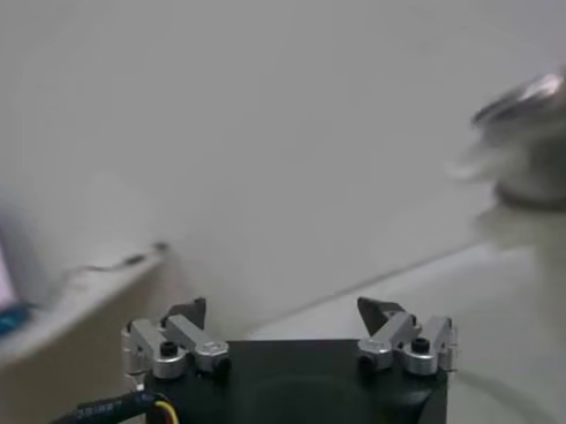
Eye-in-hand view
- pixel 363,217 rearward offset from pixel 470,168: 35 cm.
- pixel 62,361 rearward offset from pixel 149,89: 11 cm.
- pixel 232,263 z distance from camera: 70 cm.
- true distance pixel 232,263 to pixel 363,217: 25 cm.
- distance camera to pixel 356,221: 66 cm.
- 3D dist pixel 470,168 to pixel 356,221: 36 cm.
